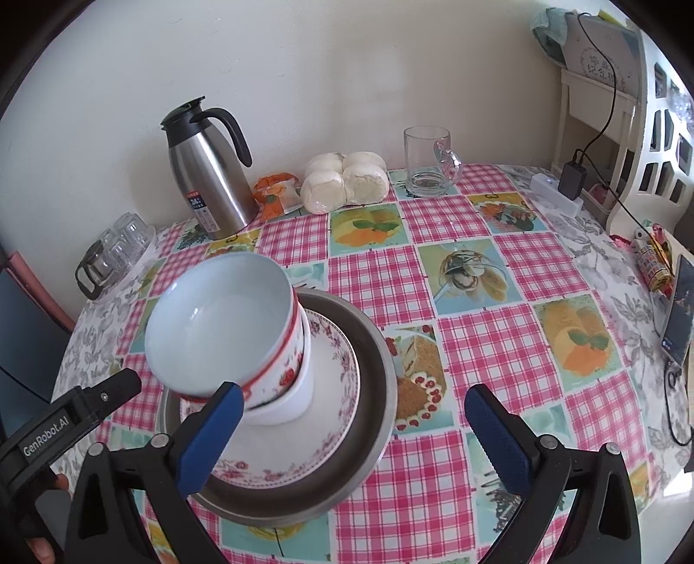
- which of the red-patterned bowl at pixel (286,373) and the spot at pixel (527,179) does the camera see from farther away
- The spot at pixel (527,179).
- I want to know how far the metal basin at pixel (378,360) is from the camera. I need it in metres.
- Roughly 0.217 m.
- What's the front-to-back distance from the pale blue bowl at pixel (221,321) to the steel jug at pixel (208,182), relative to the camera in metres?
- Roughly 0.201 m.
- Looking at this photo, is the spot at pixel (443,390) or the spot at pixel (163,120) farther from where the picture was taken?
- The spot at pixel (163,120).
- Which lies at the greater depth: the spot at pixel (269,291) or the spot at pixel (352,242)?
- The spot at pixel (352,242).
- If you measured straight from the floral plate at pixel (334,360) to the steel jug at pixel (208,182) with a ruler, what would you get in metres?
- Roughly 0.383 m.
- Verify: the spot at pixel (527,340) has smaller depth from the camera than the spot at pixel (376,492).
- No.
